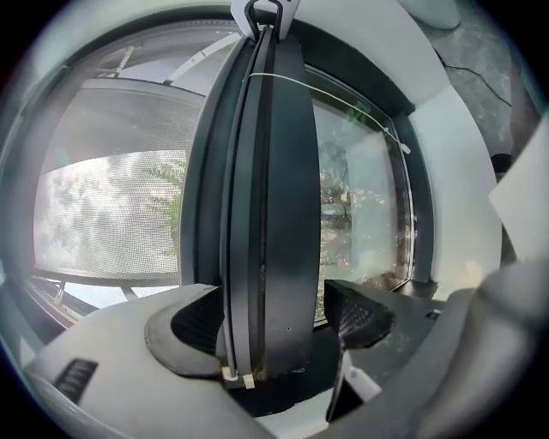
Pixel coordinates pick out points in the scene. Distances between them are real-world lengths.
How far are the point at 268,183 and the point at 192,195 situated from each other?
6.2cm

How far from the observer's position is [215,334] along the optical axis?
0.07m

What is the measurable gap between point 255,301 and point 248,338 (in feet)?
0.13

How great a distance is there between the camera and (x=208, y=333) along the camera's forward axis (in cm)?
6.2

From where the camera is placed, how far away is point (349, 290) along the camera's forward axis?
7.0 cm

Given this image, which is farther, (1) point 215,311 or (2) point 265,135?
(2) point 265,135

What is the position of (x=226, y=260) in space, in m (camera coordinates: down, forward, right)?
(0.032, 0.096, -0.039)

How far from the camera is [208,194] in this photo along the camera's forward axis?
97 mm

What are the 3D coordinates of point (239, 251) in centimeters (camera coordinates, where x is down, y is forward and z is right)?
(2.5, 9.6, -2.8)

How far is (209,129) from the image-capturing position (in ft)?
0.31

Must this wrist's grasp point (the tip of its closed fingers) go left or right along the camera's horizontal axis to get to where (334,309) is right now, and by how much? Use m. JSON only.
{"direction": "right", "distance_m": 0.033}

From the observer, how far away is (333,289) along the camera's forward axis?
80mm

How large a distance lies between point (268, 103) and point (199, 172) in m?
0.10

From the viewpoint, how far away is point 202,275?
0.09 meters

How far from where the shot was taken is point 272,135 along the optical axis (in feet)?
0.35

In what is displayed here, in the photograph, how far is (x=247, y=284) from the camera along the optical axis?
3.72 inches

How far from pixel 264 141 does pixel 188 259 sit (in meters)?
0.12

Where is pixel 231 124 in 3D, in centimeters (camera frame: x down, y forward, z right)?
(-8.9, 10.3, -4.2)

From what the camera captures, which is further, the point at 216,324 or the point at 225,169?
the point at 225,169

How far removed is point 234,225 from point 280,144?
0.08 metres

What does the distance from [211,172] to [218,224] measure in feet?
0.14

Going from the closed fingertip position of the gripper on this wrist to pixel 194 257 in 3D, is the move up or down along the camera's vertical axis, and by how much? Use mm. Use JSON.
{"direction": "up", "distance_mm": 24}

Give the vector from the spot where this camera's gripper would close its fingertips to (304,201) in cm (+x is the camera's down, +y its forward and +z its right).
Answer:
(-6.8, -0.1, 1.6)

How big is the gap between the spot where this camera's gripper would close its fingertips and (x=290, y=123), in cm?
14.9
